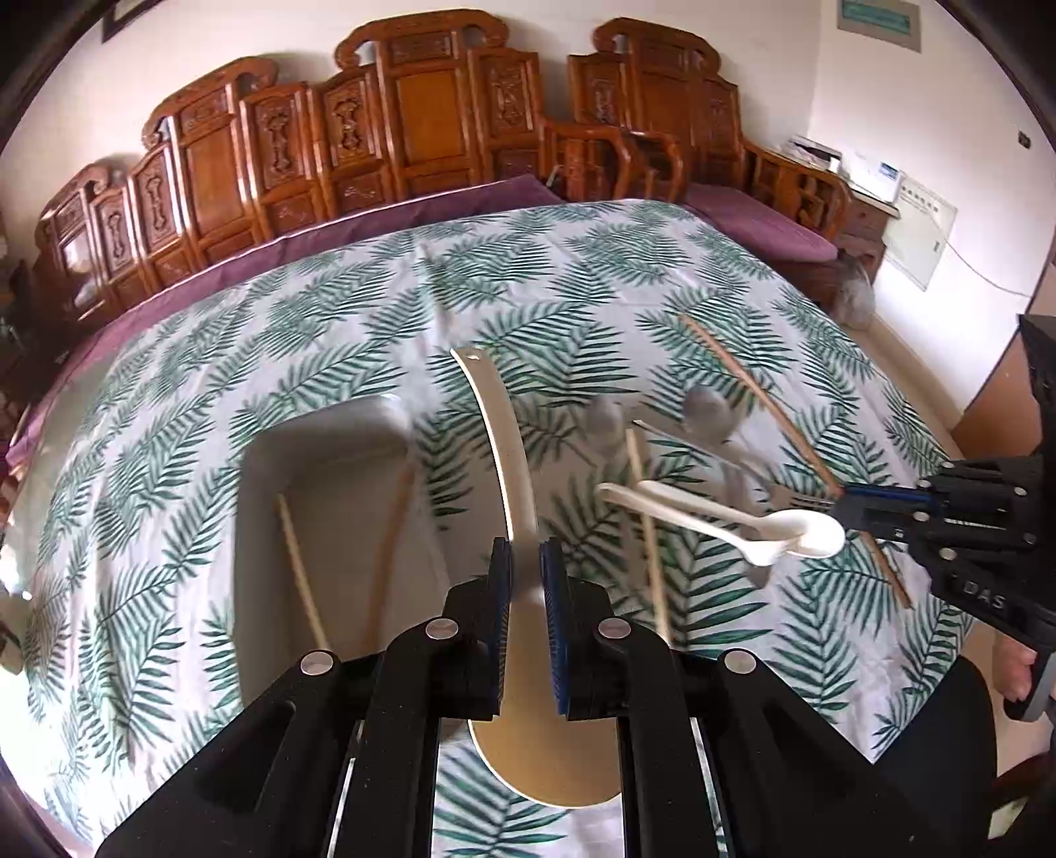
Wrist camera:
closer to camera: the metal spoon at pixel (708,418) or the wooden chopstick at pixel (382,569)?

The wooden chopstick

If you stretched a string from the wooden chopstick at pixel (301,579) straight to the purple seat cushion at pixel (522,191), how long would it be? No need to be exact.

About 110 centimeters

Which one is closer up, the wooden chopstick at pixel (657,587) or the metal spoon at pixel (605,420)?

The wooden chopstick

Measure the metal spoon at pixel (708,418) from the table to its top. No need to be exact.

About 2 centimeters

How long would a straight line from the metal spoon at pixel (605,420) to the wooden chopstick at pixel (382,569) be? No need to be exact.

About 19 centimeters

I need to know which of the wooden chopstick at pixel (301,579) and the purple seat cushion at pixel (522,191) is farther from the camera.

The purple seat cushion

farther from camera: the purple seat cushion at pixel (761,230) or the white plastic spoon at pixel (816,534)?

The purple seat cushion

